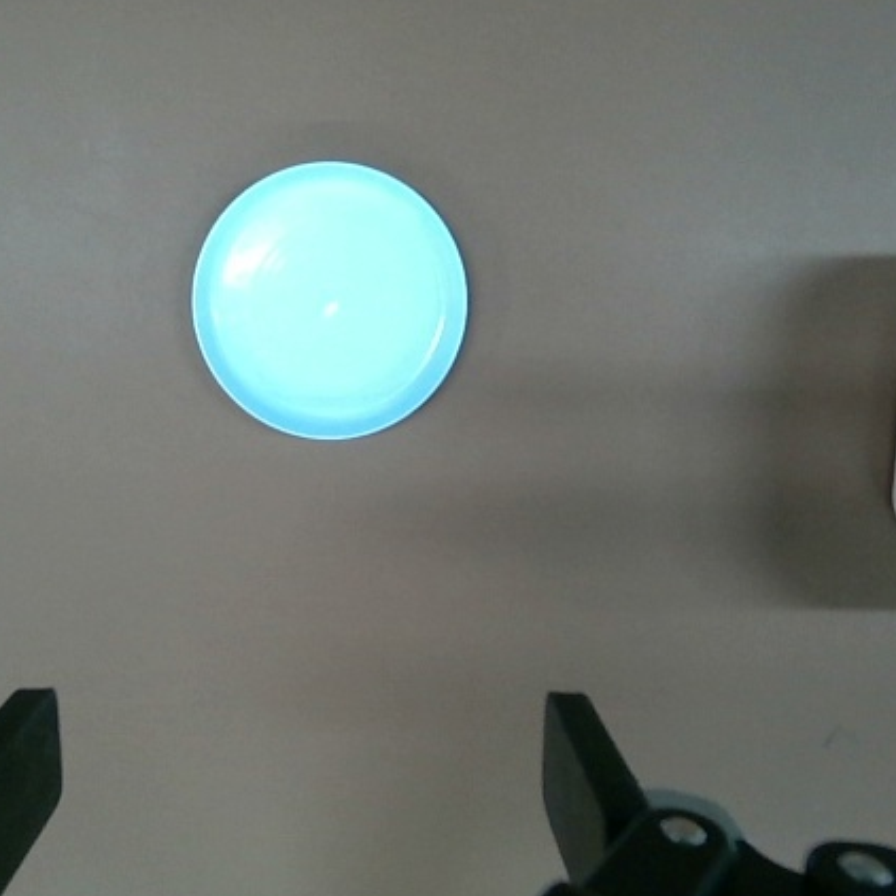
Question: Could a parallel gripper set to 9 cm close around the blue plate?
1) No 2) Yes
Answer: 1

Question: What's the camera's distance to the blue plate?
1) 57 cm 2) 121 cm 3) 258 cm 4) 549 cm
Answer: 1

